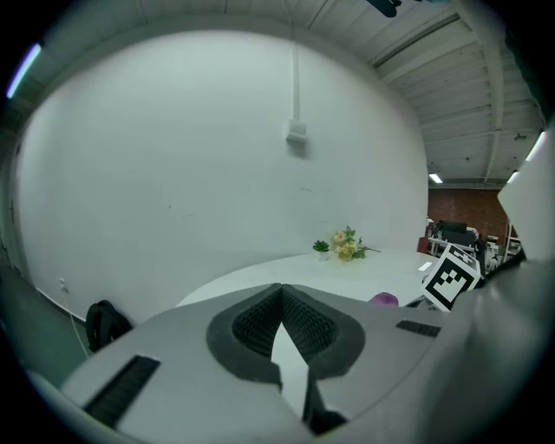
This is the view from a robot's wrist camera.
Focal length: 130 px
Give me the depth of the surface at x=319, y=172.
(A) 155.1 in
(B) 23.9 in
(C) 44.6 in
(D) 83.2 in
B
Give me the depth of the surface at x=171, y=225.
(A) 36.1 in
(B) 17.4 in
B
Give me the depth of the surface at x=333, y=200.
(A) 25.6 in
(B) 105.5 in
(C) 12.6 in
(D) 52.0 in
A
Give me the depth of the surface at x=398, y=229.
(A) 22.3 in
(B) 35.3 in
B
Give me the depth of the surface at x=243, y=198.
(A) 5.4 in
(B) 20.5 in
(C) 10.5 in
B
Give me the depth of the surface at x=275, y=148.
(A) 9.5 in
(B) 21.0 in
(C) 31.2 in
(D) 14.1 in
B
